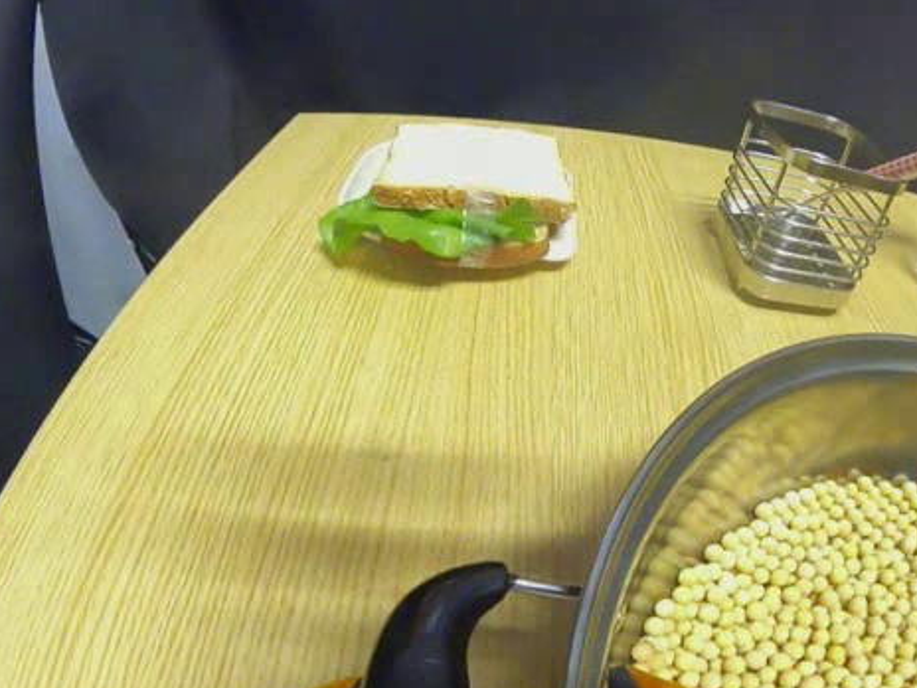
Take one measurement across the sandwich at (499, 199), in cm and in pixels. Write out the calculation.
Physical span ≈ 10.0 cm
Edges: (371, 189), (574, 205)
Span in pixels = sqrt((574 - 371)^2 + (205 - 189)^2) = 204 px
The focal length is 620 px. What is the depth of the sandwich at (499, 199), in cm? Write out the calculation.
Depth = focal length * physical span / span in pixels = 620 * 10.0 / 204 = 30.4 cm
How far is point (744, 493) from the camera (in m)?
0.193
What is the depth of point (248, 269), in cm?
30.8
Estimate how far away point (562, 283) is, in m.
0.318
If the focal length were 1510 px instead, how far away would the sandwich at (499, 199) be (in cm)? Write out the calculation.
Depth = focal length * physical span / span in pixels = 1510 * 10.0 / 204 = 74.0 cm
